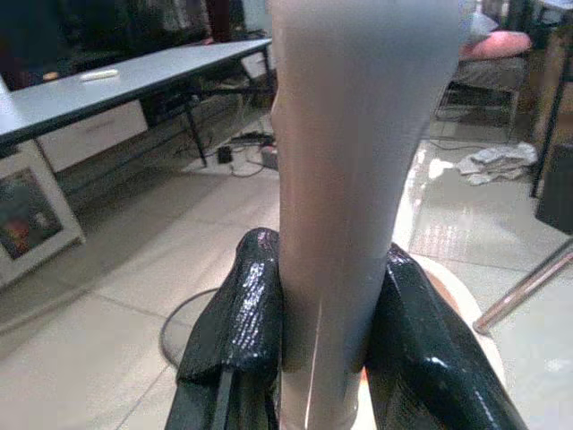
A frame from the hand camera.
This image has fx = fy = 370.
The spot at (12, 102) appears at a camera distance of 1025mm.
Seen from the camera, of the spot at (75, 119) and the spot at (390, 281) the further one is the spot at (75, 119).
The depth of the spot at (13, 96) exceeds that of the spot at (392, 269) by 1061mm.
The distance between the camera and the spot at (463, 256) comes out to 1149mm.
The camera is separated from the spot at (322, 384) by 81mm.
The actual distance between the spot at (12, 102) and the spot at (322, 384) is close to 1285mm.
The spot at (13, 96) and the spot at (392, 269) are 1440mm apart.
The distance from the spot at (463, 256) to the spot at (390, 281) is 1198mm.
